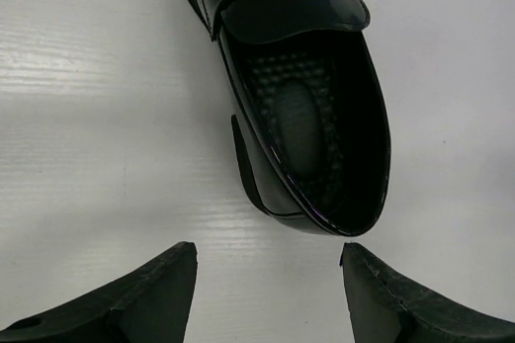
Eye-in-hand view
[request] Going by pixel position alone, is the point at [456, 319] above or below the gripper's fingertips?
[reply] below
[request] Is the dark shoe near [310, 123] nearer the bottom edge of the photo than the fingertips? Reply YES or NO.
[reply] NO
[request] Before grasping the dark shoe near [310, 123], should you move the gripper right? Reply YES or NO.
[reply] YES
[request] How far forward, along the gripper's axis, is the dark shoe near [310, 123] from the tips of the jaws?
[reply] about 122mm
